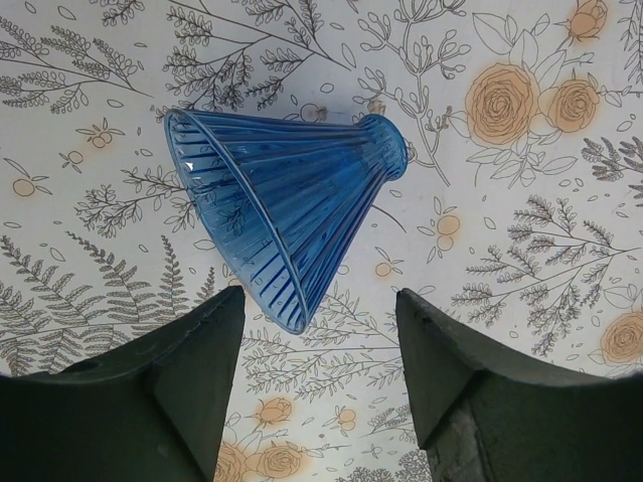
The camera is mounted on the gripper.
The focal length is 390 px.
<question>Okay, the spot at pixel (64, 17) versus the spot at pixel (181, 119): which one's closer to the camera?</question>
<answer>Should be the spot at pixel (181, 119).</answer>
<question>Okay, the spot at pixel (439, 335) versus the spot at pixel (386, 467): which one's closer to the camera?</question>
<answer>Should be the spot at pixel (439, 335).</answer>
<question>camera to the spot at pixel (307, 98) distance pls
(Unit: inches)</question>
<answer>Roughly 7.2 inches.</answer>
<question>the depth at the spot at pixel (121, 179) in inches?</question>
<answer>7.1 inches from the camera.</answer>
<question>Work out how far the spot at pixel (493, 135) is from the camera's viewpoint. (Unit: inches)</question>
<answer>Depth: 7.9 inches.</answer>
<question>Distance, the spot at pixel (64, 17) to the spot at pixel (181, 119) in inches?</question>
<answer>roughly 3.1 inches</answer>
